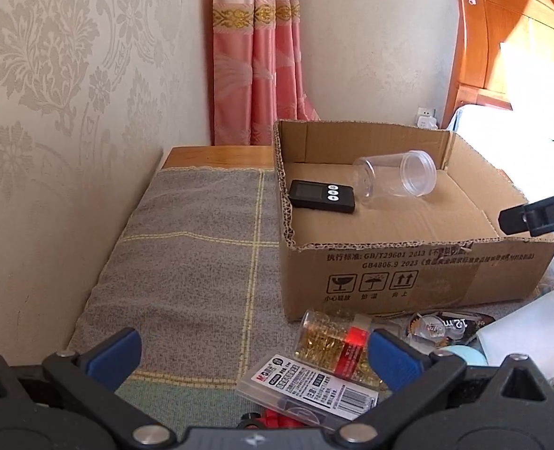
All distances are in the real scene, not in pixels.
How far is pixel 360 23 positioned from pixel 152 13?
3.660ft

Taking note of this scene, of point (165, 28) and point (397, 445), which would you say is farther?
point (165, 28)

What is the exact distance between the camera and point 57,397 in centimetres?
7.4

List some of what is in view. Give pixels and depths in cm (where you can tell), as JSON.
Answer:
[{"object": "flat clear stationery case", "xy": [306, 391]}, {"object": "round tape measure", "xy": [443, 325], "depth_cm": 25.3}, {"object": "black digital timer", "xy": [322, 196], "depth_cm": 36.2}, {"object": "white plastic container", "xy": [537, 340], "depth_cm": 18.7}, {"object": "clear plastic jar", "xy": [395, 177]}, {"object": "open cardboard box", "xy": [424, 276], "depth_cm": 24.5}]

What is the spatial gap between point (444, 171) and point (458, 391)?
44.7 centimetres

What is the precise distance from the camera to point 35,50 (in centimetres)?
18.0

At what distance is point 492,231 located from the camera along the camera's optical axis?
0.344 metres

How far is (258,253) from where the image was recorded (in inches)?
12.96

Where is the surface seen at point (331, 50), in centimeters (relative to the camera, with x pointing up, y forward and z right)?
(72.0, 130.9, 23.1)

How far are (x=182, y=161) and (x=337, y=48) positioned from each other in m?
1.110

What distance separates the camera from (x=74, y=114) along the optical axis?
25.1 centimetres

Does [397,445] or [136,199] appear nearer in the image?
[397,445]

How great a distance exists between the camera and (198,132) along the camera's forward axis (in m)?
0.785

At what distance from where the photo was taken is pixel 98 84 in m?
0.287

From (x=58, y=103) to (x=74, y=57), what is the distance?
0.048m

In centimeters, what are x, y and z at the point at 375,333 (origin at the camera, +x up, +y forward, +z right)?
(-4.1, 12.8, 3.9)

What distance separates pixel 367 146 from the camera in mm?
448

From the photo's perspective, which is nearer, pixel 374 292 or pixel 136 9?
pixel 374 292
